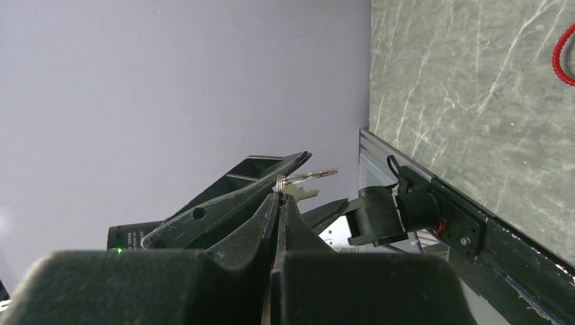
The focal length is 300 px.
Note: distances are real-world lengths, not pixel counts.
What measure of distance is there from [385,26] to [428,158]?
0.260 m

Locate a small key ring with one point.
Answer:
[280,181]

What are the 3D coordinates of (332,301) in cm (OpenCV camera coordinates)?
(0.4, 1.4, 3.0)

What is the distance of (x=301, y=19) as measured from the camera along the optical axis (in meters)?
0.599

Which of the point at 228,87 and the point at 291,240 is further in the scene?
the point at 228,87

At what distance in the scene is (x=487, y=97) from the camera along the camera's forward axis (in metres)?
0.353

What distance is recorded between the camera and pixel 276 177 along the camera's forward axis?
17.6 cm

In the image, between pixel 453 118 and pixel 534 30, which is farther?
pixel 453 118

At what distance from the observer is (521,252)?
0.342 m

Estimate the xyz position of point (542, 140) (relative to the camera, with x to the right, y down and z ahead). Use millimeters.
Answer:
(255, -21, 297)

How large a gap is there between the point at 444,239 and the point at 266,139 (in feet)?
1.360

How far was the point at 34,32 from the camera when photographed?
0.518 meters

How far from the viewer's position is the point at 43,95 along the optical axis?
56.1 centimetres

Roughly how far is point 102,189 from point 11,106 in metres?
0.223

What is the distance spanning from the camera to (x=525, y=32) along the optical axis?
29.6cm

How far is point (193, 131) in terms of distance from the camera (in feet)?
2.118

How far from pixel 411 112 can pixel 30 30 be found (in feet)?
2.258

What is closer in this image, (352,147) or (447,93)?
(447,93)
